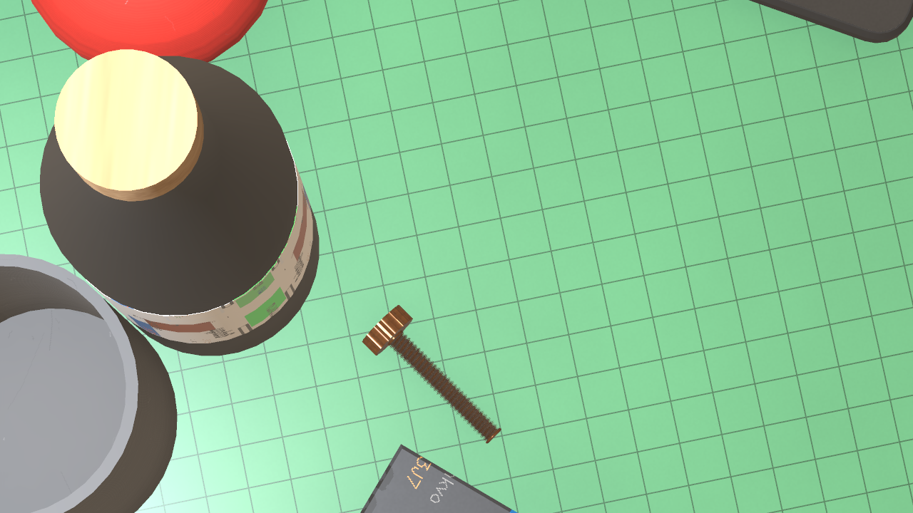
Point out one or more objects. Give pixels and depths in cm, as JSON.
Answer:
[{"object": "bolt", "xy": [395, 338], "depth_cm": 92.9}]

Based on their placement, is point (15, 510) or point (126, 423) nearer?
point (126, 423)

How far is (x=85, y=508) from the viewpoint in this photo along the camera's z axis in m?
0.843

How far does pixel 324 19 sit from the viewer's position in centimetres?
94.9

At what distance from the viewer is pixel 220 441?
0.935 m

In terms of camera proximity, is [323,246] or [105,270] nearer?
[105,270]

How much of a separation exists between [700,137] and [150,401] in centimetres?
18.2

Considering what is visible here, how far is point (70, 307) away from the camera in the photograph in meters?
0.928

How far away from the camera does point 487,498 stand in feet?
2.498

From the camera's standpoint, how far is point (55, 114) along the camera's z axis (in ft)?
2.336

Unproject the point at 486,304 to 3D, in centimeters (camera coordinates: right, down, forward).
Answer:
(0.8, 1.3, 93.9)

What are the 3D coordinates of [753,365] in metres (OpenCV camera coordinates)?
(0.082, 0.030, 0.937)

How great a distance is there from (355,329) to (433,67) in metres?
0.076

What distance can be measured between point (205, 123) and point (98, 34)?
164 millimetres

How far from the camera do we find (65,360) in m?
0.934

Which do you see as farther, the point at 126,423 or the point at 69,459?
the point at 69,459

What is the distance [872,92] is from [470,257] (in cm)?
12.1

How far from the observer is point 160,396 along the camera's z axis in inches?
35.01
